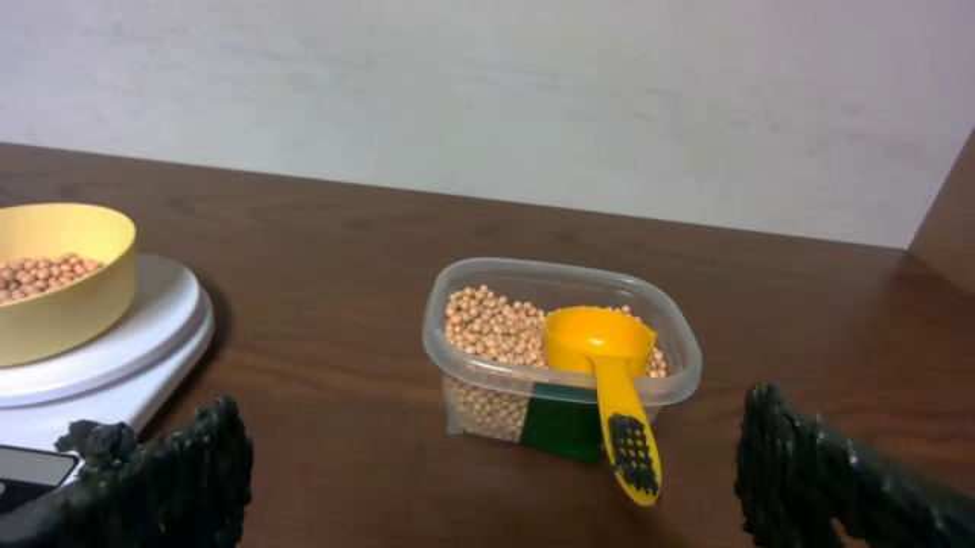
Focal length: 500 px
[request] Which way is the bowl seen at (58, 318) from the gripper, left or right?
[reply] left
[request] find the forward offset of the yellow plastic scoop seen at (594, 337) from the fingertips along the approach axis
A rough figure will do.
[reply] about 19 centimetres
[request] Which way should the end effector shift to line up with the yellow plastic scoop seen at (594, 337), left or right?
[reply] right
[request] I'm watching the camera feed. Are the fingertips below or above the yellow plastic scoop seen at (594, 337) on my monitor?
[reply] below
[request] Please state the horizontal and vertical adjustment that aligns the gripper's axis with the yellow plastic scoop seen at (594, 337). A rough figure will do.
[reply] 7 centimetres to the right, 9 centimetres down
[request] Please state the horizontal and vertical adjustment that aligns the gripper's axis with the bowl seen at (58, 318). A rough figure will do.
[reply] 22 centimetres to the left, 5 centimetres down
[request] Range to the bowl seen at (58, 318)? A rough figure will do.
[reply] about 25 centimetres
